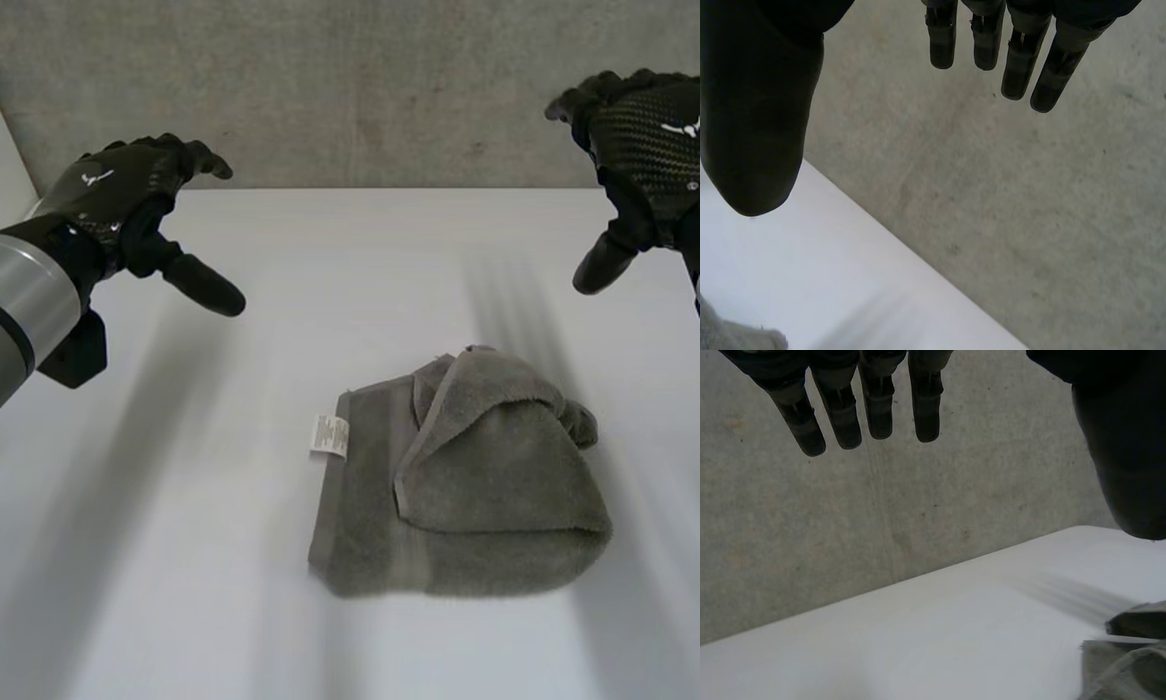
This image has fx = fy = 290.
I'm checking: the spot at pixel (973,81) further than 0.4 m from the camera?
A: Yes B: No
A
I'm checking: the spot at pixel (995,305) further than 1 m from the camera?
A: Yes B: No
B
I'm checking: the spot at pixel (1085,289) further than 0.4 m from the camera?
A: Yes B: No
A
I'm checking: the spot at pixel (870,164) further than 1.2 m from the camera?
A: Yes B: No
B
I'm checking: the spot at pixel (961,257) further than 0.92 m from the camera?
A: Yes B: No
B
